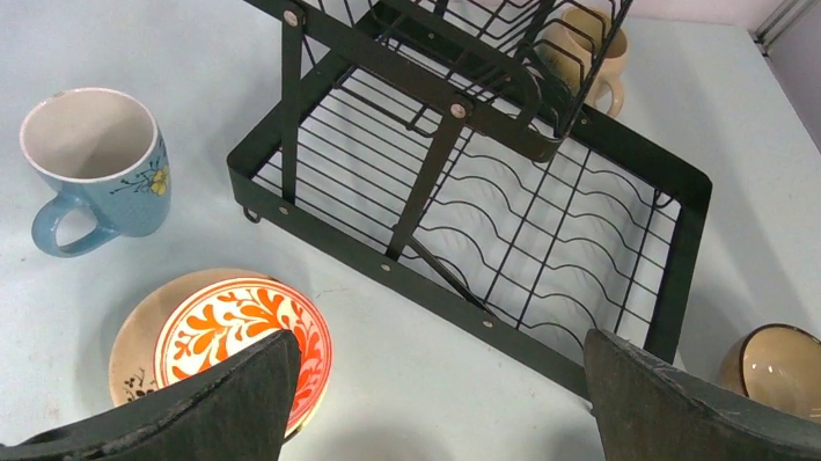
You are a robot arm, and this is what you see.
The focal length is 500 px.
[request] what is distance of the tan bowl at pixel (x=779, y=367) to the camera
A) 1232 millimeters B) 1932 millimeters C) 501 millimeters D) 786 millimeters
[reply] C
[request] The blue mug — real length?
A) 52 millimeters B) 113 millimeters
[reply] B
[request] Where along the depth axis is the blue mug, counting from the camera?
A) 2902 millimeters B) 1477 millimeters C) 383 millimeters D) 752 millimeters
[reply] C
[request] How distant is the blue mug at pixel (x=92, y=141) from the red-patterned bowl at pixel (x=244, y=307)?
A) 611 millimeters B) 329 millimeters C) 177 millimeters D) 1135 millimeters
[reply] C
